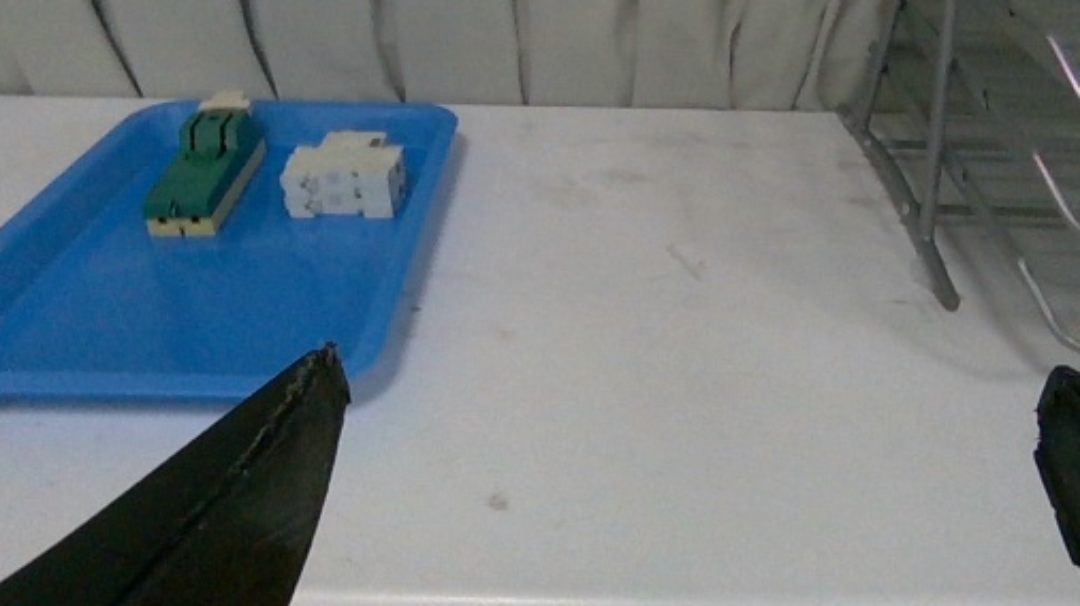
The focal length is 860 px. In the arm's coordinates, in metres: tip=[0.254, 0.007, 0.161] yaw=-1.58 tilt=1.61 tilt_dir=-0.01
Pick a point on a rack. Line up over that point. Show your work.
Rack: pixel (1017, 146)
Spot straight below the gripper: below the image
Gap right in the image ≈ 0.228 m
Gap up in the image ≈ 0.349 m
Image right, in the arm's axes = (cos(yaw), sin(yaw)) = (cos(-1.58), sin(-1.58)) = (-0.009, -1.000)
Image up, in the arm's axes = (-sin(yaw), cos(yaw)) = (1.000, -0.009)
Move = gap right * image right + gap up * image up = 0.228 * (-0.009, -1.000) + 0.349 * (1.000, -0.009) = (0.347, -0.231) m
New position = tip + move = (0.254, 0.007) + (0.347, -0.231) = (0.601, -0.224) m
Length of the move = sqrt(0.347^2 + (-0.231)^2) = 0.417 m
Lined up before moving (within 0.02 m)? 0.417 >= 0.02, so no
